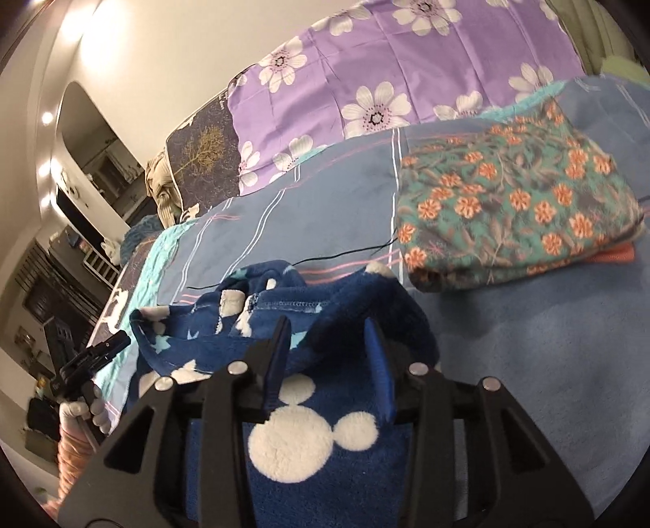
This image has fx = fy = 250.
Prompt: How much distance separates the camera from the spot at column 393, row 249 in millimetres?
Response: 277 mm

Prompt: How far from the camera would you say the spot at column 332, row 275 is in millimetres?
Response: 298 mm

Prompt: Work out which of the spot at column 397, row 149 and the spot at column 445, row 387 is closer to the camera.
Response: the spot at column 445, row 387

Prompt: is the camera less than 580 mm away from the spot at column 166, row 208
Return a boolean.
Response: false

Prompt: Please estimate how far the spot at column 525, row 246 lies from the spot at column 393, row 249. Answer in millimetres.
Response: 156 mm

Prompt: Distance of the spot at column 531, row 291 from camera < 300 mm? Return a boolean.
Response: true

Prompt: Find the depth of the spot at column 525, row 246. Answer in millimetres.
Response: 134 mm

